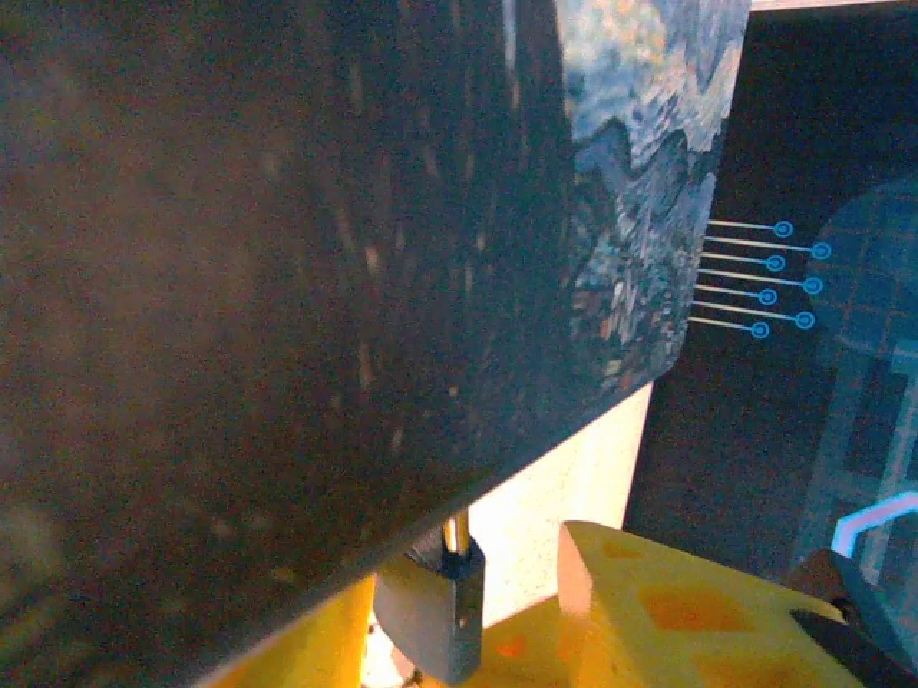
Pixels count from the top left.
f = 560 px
- Robot, how far up or down in your own frame do you need to shift to line up with the padlock seen at (x=428, y=621)? Answer in a sentence.
- In the end effector frame, the vertical misalignment between the approach axis and the padlock seen at (x=428, y=621) is 0.007 meters down.
- Give the lateral move that would center the gripper on the padlock seen at (x=428, y=621). Answer in a sentence.
- Laterally, the padlock seen at (x=428, y=621) lies away from the gripper tips by 0.006 meters to the left.
